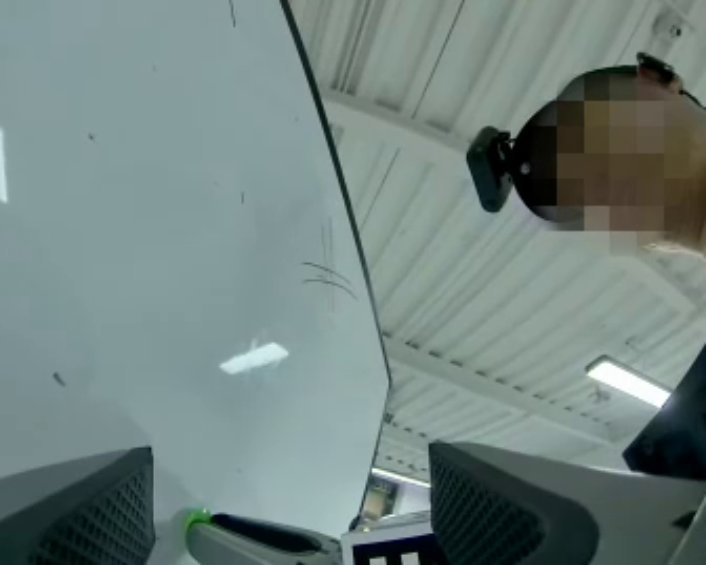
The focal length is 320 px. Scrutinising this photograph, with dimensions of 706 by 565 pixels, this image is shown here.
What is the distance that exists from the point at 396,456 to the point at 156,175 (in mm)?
4064

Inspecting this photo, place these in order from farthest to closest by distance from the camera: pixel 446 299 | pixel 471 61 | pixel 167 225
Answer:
pixel 446 299 > pixel 471 61 > pixel 167 225

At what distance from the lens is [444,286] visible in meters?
1.986

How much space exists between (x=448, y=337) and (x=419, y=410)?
46.61 inches

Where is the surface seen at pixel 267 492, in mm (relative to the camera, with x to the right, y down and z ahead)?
(-93, 246, 317)

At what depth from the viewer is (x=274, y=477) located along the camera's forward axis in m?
0.327

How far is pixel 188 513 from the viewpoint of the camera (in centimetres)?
20.4

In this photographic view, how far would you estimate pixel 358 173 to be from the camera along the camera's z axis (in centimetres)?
161.4

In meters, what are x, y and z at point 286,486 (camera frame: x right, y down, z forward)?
(-0.079, 0.266, 0.359)

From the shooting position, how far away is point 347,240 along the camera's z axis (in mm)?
461

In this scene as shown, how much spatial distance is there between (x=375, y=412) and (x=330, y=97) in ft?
4.151

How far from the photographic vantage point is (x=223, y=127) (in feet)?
0.733

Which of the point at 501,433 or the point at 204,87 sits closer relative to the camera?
the point at 204,87

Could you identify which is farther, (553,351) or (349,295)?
(553,351)

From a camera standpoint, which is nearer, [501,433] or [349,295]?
[349,295]

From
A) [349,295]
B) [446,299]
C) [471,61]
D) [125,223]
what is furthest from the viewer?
[446,299]

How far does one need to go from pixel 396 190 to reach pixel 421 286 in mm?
684

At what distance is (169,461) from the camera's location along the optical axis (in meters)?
0.190

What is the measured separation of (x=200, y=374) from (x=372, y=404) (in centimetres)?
57.8

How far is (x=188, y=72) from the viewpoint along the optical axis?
0.601 feet

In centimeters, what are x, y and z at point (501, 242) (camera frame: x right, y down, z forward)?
(79.6, -21.5, 166.1)

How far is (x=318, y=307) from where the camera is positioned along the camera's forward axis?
396 mm

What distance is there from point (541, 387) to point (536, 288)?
1.105 meters
